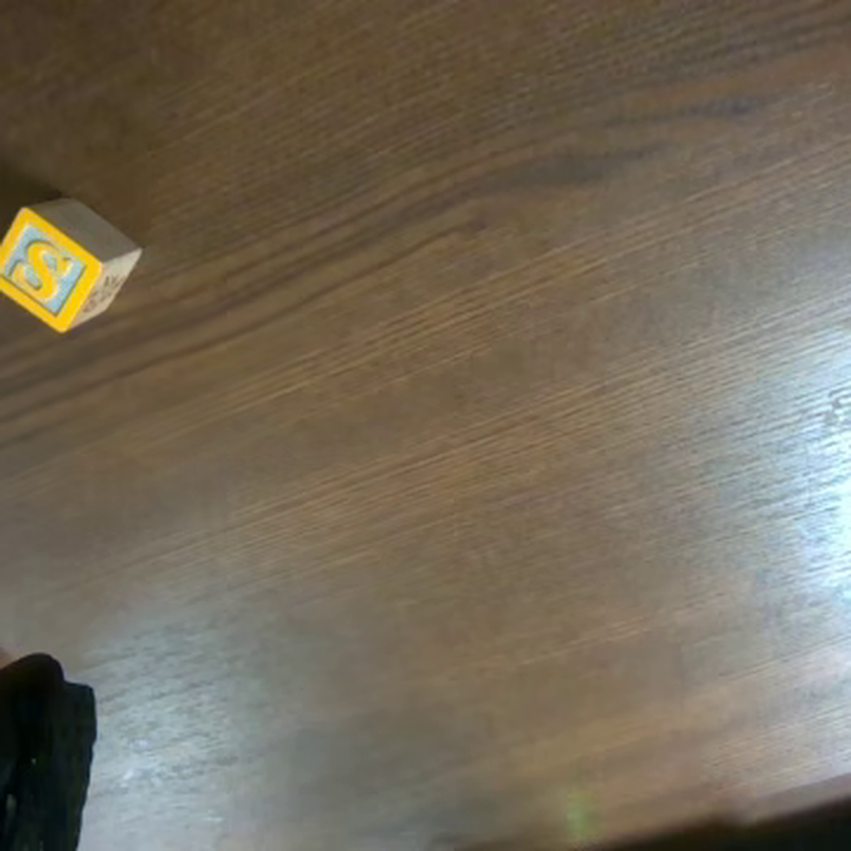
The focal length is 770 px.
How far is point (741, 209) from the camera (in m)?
0.261
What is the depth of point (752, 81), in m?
0.246
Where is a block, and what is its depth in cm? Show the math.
Location: (62, 263)
Edges: (29, 311), (95, 213)
Apparent size = sqrt((95 - 29)^2 + (311 - 213)^2) = 118 px
True size ≈ 4.1 cm
Depth = focal length * true size / apparent size = 770 * 4.1 / 118 = 26.8 cm
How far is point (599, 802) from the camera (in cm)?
36.5
